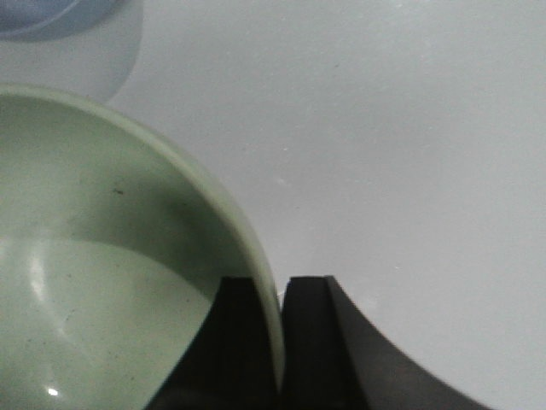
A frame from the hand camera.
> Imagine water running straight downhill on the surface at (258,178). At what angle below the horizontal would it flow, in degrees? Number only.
0
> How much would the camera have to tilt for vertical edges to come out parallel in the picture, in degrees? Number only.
84
